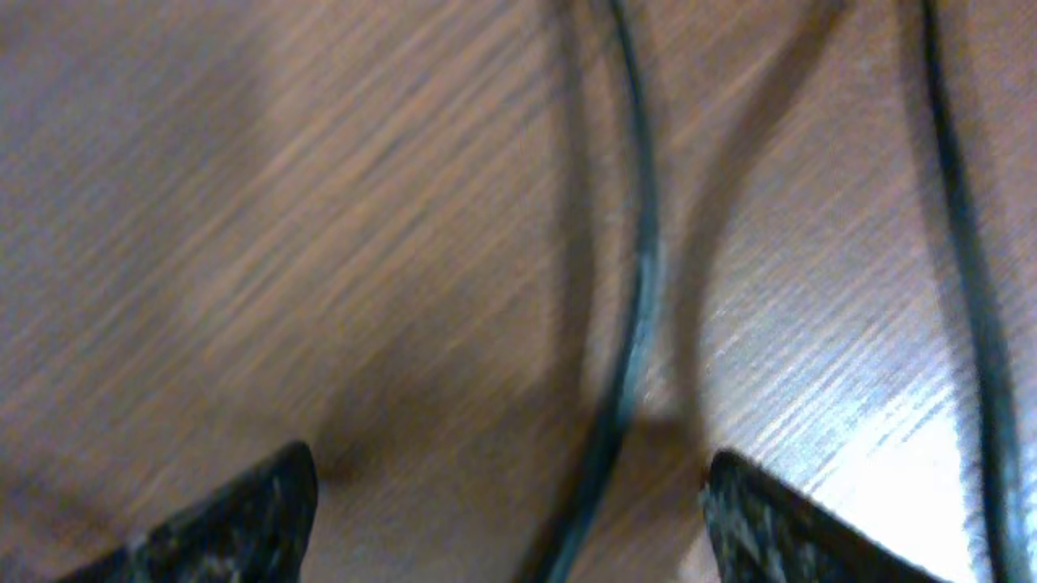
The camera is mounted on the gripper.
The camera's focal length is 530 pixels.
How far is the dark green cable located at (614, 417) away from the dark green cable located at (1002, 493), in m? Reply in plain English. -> Roughly 0.076 m.
